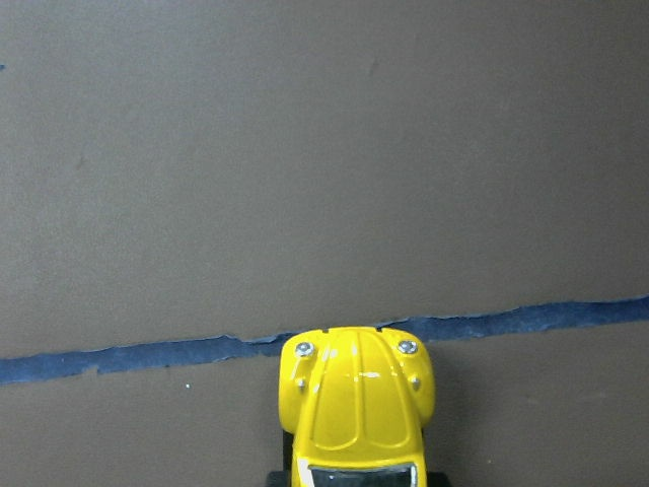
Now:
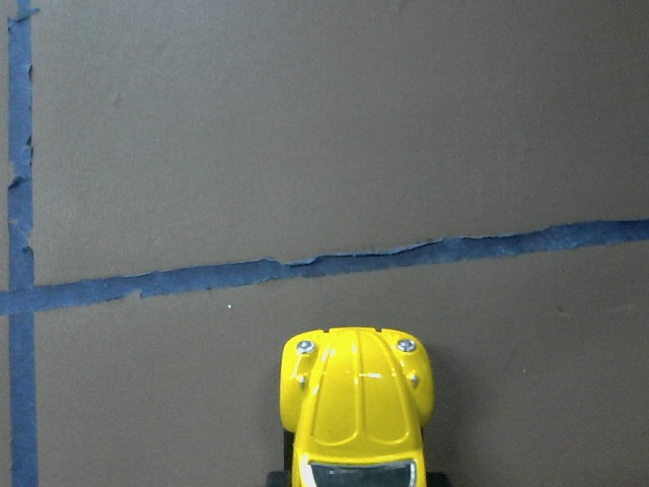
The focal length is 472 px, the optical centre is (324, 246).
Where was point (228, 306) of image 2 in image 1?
[186, 386]
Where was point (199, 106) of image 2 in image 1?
[162, 172]
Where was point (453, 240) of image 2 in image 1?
[420, 320]
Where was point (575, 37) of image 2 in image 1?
[553, 103]
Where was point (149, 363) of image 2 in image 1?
[106, 443]
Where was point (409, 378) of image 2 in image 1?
moved
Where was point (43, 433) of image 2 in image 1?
out of view
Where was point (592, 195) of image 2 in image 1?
[565, 274]
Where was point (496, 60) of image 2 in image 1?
[469, 128]
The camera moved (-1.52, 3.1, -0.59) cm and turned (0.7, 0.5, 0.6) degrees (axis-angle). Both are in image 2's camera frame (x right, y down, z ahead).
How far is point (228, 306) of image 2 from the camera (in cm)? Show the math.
Match in image 1: (186, 386)
Lens distortion: small
With the camera's turn undone = (186, 386) rotated by (-0.7, -0.5, -0.6) degrees = (183, 394)
Shift in y = 394 - 306 = 88 px
Pixels from centre = 394 - 246 = 148 px
Depth = (focal length * move down - pixels from centre * move ahead) / shift = (472 * 3.1 - 148 * (-0.59)) / 88 = (1463.2 - (-87.32)) / 88 = 1550.52 / 88 = 17.6 cm
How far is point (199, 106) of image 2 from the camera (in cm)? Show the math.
Match in image 1: (162, 172)
Lens distortion: small
With the camera's turn undone = (162, 172) rotated by (-0.7, -0.5, -0.6) degrees = (157, 179)
Shift in y = 179 - 106 = 73 px
Pixels from centre = 179 - 246 = -67 px
Depth = (focal length * move down - pixels from centre * move ahead) / shift = (472 * 3.1 - (-67) * (-0.59)) / 73 = (1463.2 - 39.53) / 73 = 1423.67 / 73 = 19.5 cm
